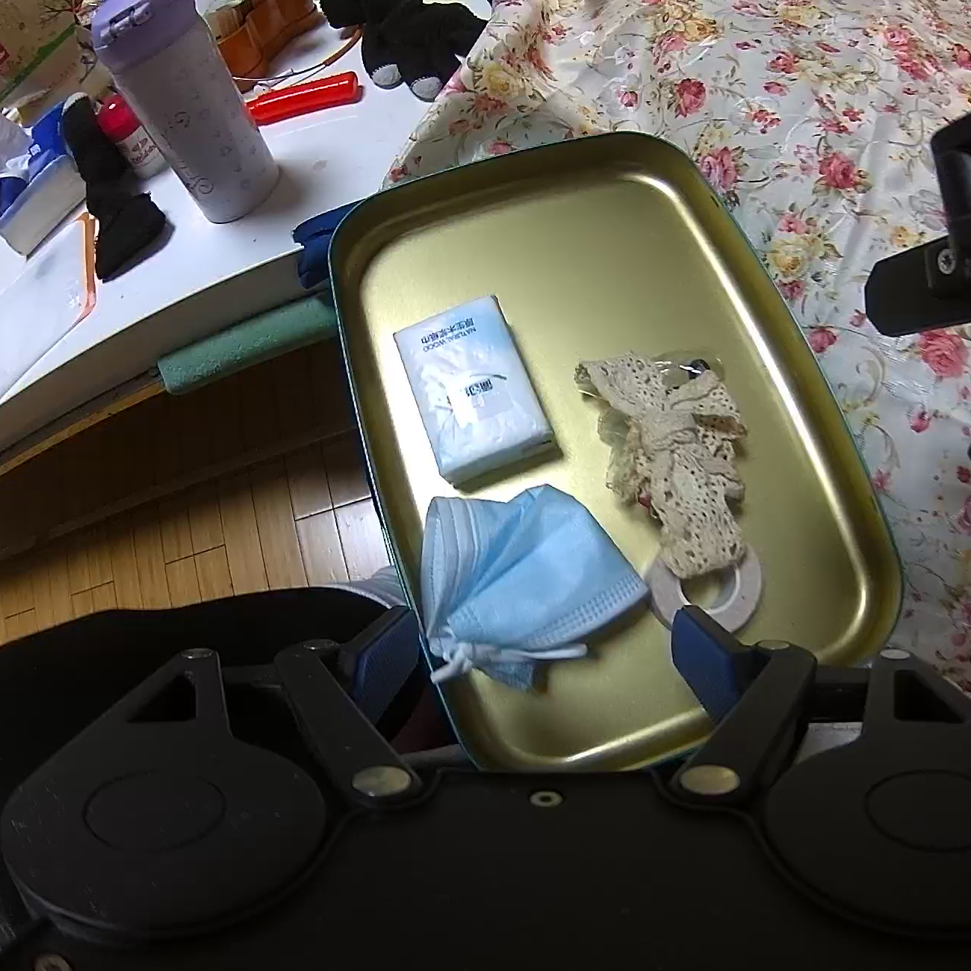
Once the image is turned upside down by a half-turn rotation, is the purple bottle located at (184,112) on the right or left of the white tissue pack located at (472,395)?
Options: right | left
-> right
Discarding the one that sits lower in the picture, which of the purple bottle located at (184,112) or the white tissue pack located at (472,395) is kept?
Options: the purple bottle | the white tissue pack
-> the purple bottle
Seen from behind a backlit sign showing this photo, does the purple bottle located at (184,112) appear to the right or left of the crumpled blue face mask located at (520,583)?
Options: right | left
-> right
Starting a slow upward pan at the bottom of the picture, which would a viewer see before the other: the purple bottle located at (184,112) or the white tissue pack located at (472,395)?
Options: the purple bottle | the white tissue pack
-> the white tissue pack
